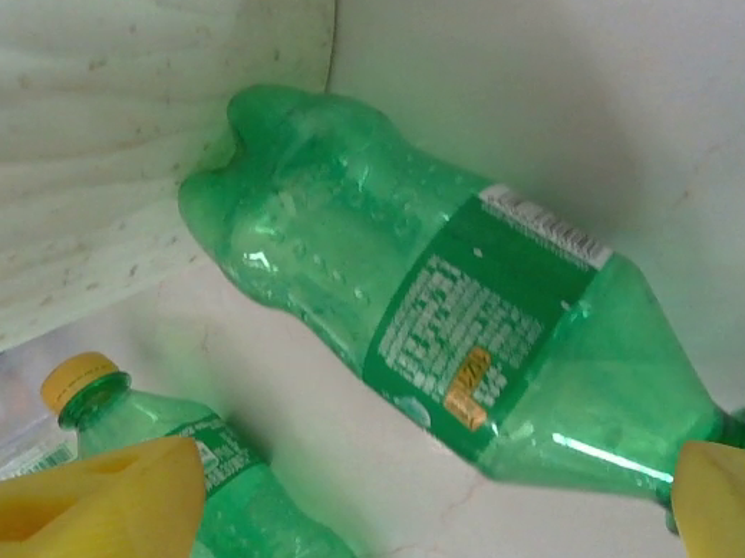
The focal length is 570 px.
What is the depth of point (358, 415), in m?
0.215
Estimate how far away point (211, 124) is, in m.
0.139
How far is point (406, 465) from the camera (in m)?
0.210
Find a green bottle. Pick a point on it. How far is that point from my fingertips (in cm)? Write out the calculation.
Where the fingertips would meet: pixel (438, 466), depth ≈ 9.4 cm
Green bottle: pixel (462, 323), depth ≈ 11.2 cm
Forward = object depth - fingertip depth = 11.2 - 9.4 = 1.8 cm
Right of the fingertips ≈ 0.5 cm
Down from the fingertips ≈ -2.2 cm
Straight-line distance = sqrt(forward^2 + right^2 + down^2) = sqrt(1.8^2 + 0.5^2 + (-2.2)^2) = 2.9 cm
